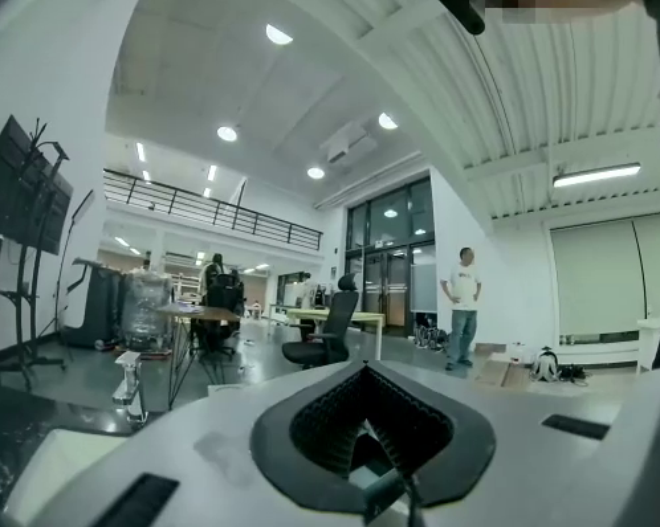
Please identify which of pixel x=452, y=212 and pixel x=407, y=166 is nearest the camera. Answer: pixel x=452, y=212
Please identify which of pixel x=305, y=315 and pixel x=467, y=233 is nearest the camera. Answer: pixel x=305, y=315
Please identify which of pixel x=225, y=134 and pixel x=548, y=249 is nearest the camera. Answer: pixel x=548, y=249
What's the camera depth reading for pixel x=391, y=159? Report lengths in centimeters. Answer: 494
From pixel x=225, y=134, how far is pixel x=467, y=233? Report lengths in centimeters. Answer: 606
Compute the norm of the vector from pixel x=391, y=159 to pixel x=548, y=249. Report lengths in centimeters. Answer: 431
